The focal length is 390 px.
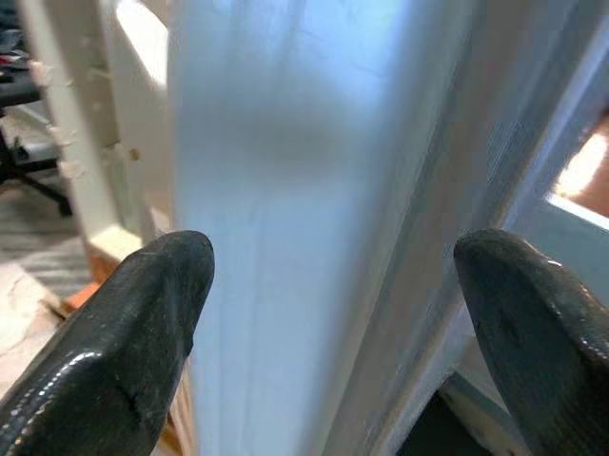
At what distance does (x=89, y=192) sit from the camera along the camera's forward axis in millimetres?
862

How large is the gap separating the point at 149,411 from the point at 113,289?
0.022 metres

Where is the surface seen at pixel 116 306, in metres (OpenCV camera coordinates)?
(-0.030, 0.013, 0.062)

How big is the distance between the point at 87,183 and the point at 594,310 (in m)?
0.957

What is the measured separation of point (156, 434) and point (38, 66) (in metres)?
0.865

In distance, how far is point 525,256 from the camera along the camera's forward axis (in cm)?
7.8

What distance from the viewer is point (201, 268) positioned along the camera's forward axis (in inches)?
3.56

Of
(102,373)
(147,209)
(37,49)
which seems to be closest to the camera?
(102,373)

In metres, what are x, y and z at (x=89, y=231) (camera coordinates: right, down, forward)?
(-0.494, 0.018, 0.885)

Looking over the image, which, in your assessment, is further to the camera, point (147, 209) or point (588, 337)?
point (147, 209)

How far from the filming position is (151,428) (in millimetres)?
67

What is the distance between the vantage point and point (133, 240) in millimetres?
897

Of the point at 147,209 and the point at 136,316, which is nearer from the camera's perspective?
the point at 136,316

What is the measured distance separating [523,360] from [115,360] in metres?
0.070

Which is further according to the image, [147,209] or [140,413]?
[147,209]

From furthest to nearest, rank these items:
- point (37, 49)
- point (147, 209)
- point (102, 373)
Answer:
point (37, 49) → point (147, 209) → point (102, 373)

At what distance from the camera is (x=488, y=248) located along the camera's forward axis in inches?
3.42

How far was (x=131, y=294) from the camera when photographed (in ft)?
0.214

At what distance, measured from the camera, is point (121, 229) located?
0.913m

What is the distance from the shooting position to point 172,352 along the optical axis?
7.4 cm

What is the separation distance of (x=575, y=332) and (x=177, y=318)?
2.72 inches

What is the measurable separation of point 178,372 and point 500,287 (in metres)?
0.069

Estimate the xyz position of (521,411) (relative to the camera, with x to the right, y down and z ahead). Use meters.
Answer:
(0.039, 0.034, 0.068)
